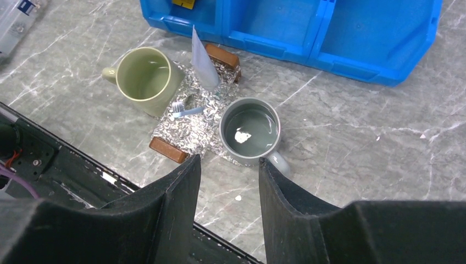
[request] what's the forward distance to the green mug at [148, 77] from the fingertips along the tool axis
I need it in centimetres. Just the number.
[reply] 28.3
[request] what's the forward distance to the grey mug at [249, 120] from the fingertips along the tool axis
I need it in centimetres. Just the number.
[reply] 20.2
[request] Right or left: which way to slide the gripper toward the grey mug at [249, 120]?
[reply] right
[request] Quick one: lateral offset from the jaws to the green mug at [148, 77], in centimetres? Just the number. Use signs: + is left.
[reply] +16.3
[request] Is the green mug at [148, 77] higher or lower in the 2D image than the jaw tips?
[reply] higher
